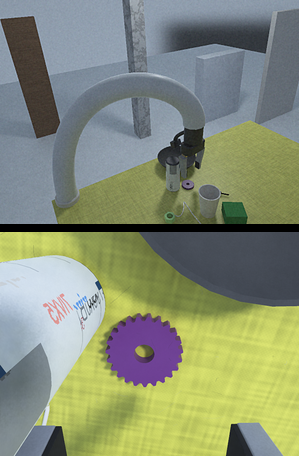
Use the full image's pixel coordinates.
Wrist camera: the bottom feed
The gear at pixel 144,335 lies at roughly 150 millimetres from the camera.
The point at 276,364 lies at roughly 166 millimetres from the camera.
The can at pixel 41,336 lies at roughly 68 millimetres from the camera.
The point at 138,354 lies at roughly 165 millimetres from the camera.
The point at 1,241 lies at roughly 139 millimetres from the camera.
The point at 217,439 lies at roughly 193 millimetres from the camera.
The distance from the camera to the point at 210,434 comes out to 191 millimetres.
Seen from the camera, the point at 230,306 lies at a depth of 151 millimetres.
